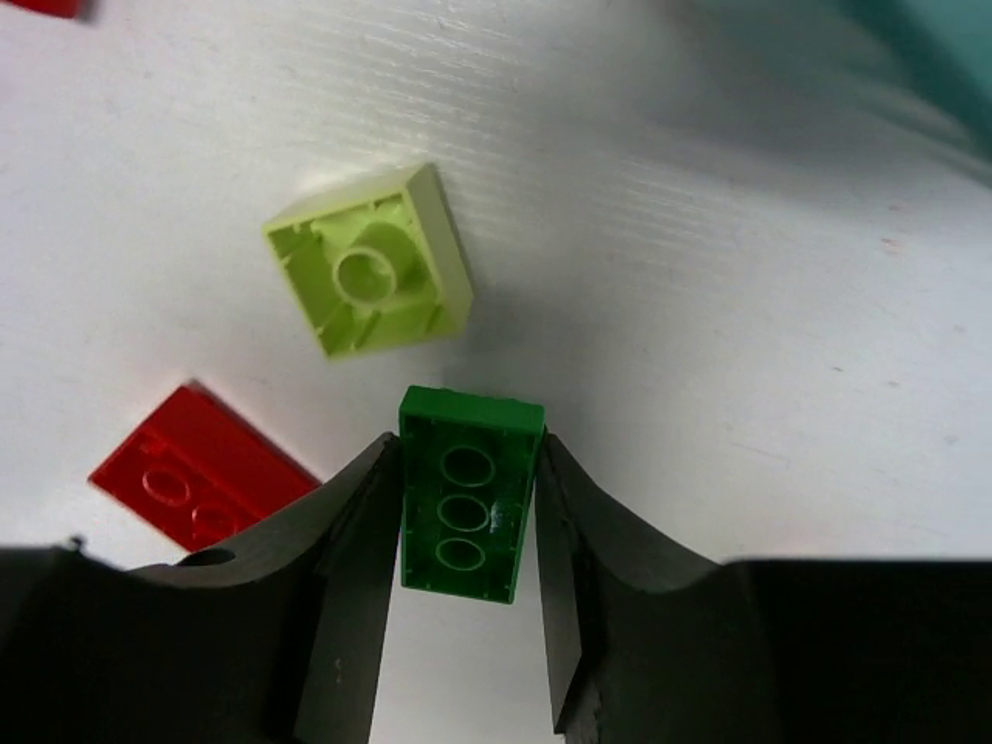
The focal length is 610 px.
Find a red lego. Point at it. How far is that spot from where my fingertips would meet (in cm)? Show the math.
Where the fingertips would meet: pixel (470, 448), depth ~ 14.9 cm
Red lego: pixel (197, 473), depth ~ 15.8 cm
Ahead = object depth - fingertip depth = 15.8 - 14.9 = 0.9 cm
Right of the fingertips ~ -7.2 cm
Down from the fingertips ~ 0.8 cm
Straight-line distance = sqrt(ahead**2 + right**2 + down**2) = sqrt(0.9**2 + (-7.2)**2 + 0.8**2) = 7.3 cm
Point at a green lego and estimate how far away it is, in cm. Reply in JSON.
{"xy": [470, 445], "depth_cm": 13.5}
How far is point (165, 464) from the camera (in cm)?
15.7
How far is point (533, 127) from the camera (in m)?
0.123
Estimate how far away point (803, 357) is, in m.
0.142
